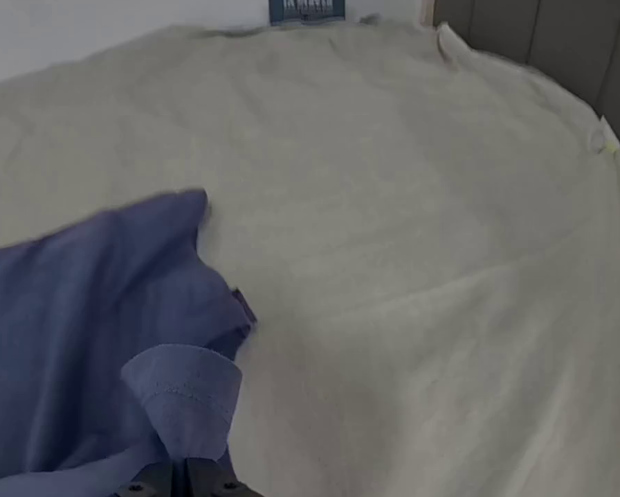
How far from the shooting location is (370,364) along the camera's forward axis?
218mm

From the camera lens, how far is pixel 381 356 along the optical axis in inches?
8.74

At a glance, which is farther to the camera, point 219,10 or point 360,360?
point 219,10

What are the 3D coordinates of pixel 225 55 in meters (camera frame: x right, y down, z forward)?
(-0.116, -0.312, 0.579)

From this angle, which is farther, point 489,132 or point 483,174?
point 489,132

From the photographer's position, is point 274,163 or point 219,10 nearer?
point 274,163

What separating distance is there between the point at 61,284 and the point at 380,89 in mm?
425

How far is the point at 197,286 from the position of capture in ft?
0.727

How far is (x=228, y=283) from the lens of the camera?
24.9 cm

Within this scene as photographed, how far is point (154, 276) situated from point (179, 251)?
25 mm

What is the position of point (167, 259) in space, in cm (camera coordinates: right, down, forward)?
(-8.8, 0.6, 23.3)

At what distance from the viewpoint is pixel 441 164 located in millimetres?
363

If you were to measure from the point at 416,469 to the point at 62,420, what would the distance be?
0.184 m

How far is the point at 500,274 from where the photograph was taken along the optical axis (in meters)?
0.274

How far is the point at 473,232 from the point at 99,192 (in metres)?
0.313

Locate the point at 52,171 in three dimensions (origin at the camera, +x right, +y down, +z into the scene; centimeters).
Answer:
(-25.1, -8.5, 33.1)

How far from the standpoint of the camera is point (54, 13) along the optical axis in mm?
619

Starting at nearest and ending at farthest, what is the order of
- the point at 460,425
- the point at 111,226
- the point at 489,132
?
the point at 460,425 → the point at 111,226 → the point at 489,132

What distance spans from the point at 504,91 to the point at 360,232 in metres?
0.397

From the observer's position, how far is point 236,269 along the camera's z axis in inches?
10.15

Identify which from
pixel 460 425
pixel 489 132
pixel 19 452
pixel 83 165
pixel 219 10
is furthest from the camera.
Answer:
pixel 219 10

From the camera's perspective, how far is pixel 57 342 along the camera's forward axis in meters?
0.174

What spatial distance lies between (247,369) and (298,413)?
38 mm
